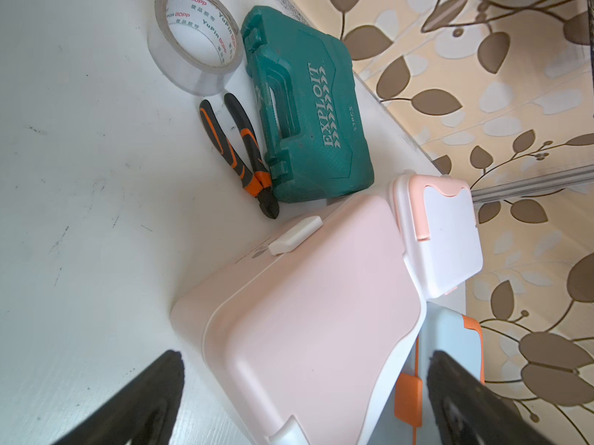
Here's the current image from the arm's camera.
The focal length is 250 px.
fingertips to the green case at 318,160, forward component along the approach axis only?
28 cm forward.
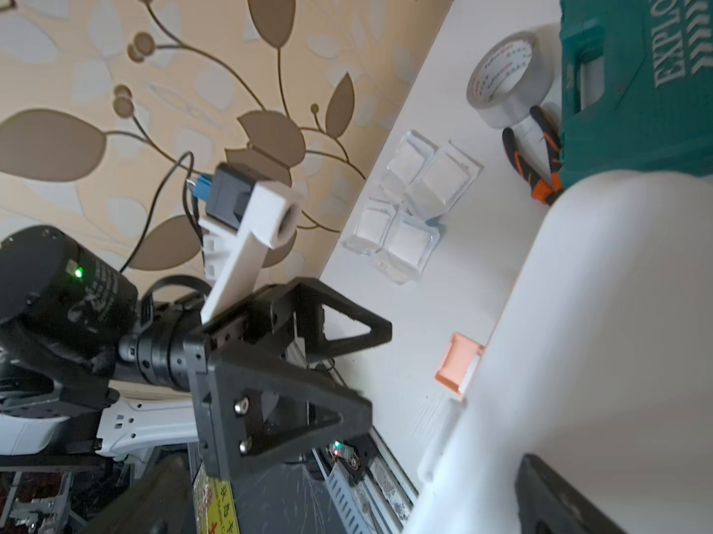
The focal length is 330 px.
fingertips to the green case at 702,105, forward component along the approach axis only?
23 cm forward.
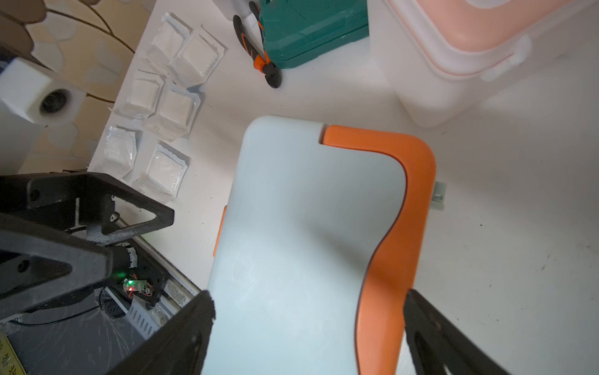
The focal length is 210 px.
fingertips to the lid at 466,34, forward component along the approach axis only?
11 cm forward.
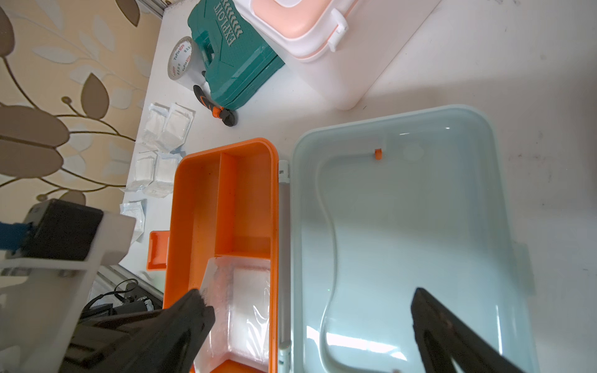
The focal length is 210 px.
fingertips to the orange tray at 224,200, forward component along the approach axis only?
14 cm forward.
